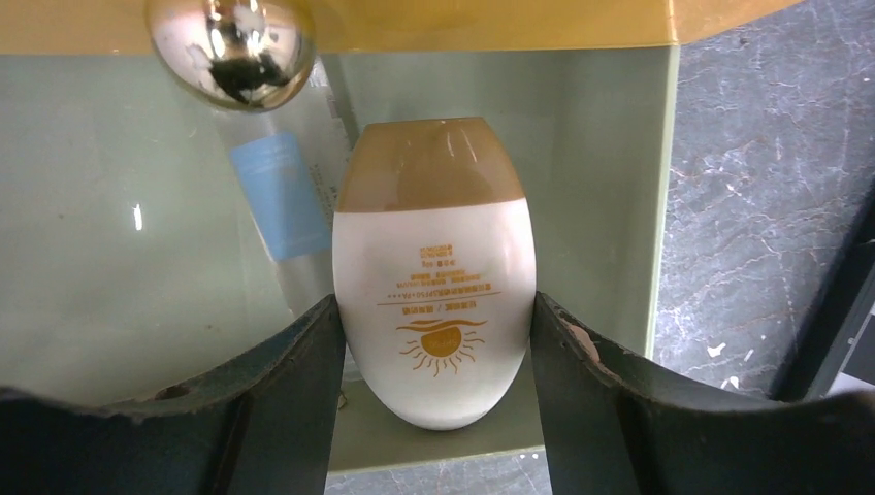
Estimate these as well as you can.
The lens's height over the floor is 8 inches.
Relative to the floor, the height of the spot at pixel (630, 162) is 3 inches.
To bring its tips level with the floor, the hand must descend 3 inches.
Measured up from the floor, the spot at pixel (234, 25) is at 6 inches.
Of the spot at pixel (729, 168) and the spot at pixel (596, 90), the spot at pixel (596, 90) is higher.
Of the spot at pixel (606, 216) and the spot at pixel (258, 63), the spot at pixel (606, 216) is lower.
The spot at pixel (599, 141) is 3 inches above the floor.
